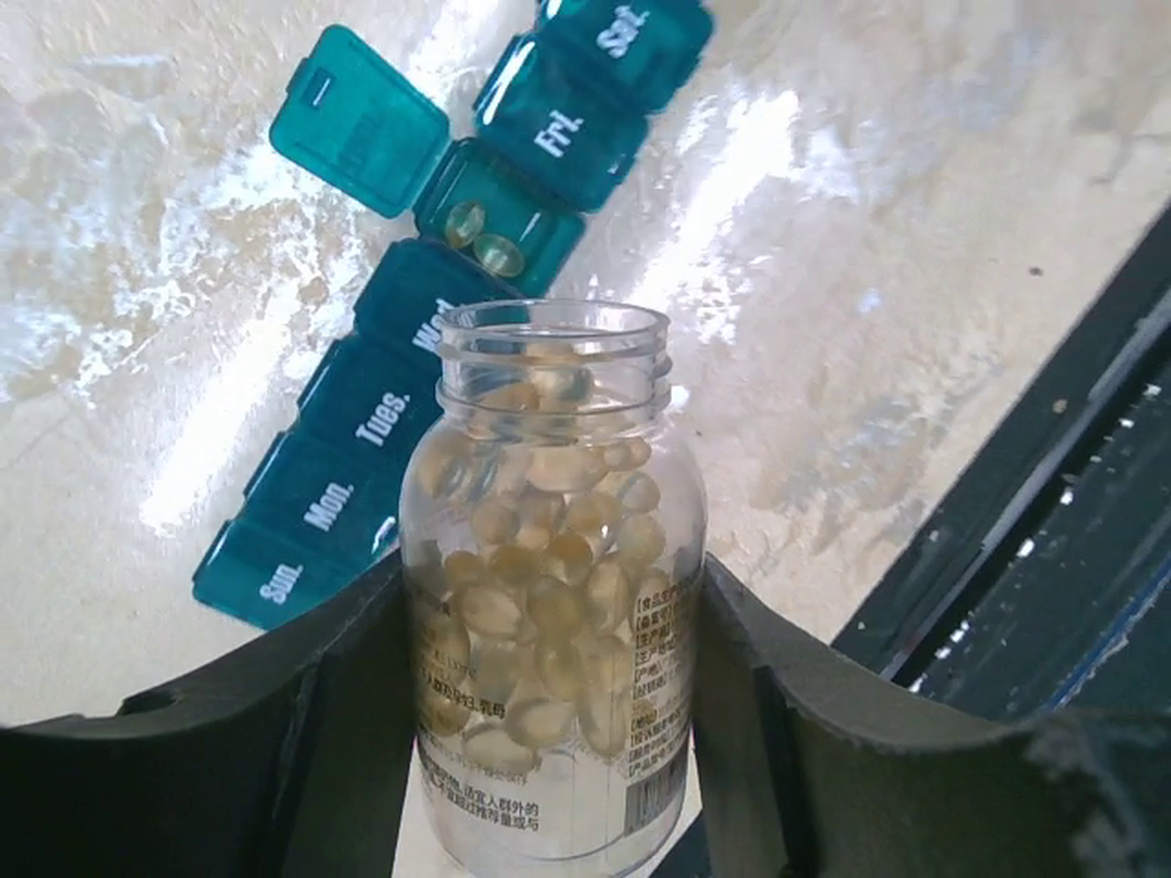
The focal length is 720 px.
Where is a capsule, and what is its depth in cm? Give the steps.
Position in the image: (489, 749)
Edge pixels: (469, 730), (524, 773)
Span in pixels = √((524 − 469)² + (773 − 730)²) = 70 px
Physical span ≈ 1.0 cm
Depth = focal length × physical span / span in pixels = 720 × 1.0 / 70 = 10.3 cm
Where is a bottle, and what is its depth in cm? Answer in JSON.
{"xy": [555, 511], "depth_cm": 10.3}
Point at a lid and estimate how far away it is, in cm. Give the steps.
Position in the image: (352, 123)
Edge pixels: (293, 78), (434, 167)
Span in pixels = √((434 − 293)² + (167 − 78)²) = 167 px
Physical span ≈ 3.8 cm
Depth = focal length × physical span / span in pixels = 720 × 3.8 / 167 = 16.4 cm
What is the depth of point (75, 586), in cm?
20.8
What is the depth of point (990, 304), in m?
0.24
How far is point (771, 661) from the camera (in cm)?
8.7
